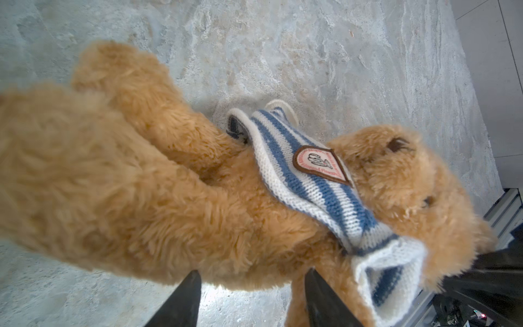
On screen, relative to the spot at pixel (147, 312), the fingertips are higher.
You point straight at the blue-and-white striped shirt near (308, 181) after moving 35 mm right and 34 mm up.
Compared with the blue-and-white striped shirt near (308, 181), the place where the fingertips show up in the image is lower.
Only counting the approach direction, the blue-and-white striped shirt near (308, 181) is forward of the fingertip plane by 35 mm.
